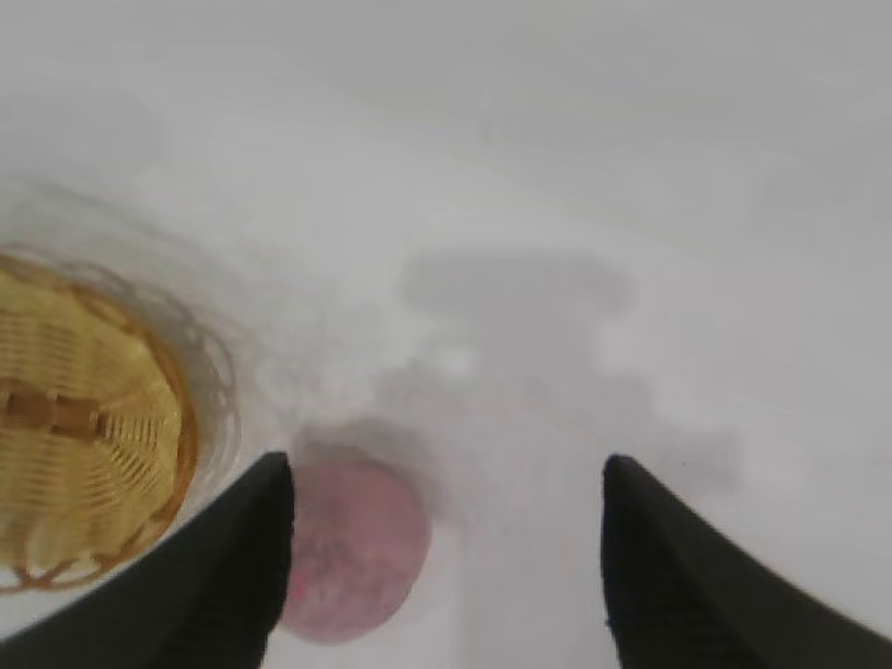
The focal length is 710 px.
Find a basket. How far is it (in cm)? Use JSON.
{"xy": [84, 438], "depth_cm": 27.1}
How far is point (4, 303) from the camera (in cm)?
26.6
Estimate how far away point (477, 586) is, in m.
0.266
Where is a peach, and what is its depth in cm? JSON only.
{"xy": [361, 548], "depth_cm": 22.9}
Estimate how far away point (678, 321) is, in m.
0.265
